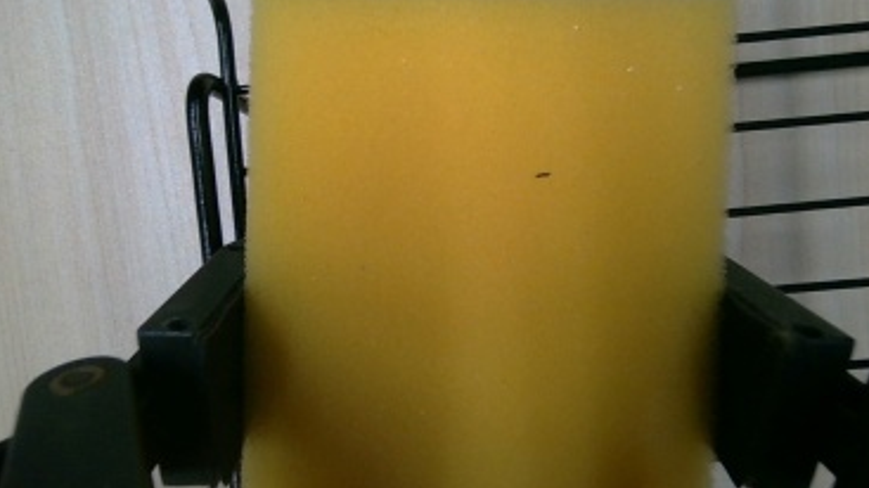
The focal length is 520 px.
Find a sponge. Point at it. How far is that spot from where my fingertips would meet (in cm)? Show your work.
Where the fingertips would meet: pixel (451, 254), depth ~ 11.2 cm
Sponge: pixel (491, 252), depth ~ 6.6 cm
Ahead = object depth - fingertip depth = 6.6 - 11.2 = -4.6 cm
Right of the fingertips ~ 0.1 cm
Down from the fingertips ~ -0.3 cm
Distance = sqrt(ahead**2 + right**2 + down**2) = sqrt((-4.6)**2 + 0.1**2 + (-0.3)**2) = 4.6 cm
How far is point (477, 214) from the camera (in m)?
0.066
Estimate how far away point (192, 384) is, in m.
0.063
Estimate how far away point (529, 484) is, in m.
0.071
